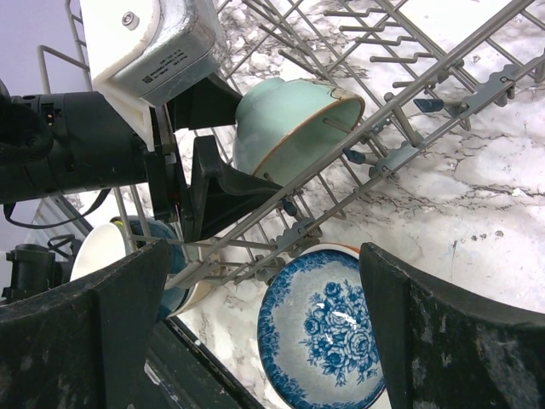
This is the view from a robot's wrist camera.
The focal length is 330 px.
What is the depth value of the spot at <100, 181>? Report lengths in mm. 187
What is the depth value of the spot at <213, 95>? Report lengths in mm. 246
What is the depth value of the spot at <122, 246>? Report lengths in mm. 324
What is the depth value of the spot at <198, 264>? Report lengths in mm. 244
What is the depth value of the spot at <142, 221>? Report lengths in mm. 318
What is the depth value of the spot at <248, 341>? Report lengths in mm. 391
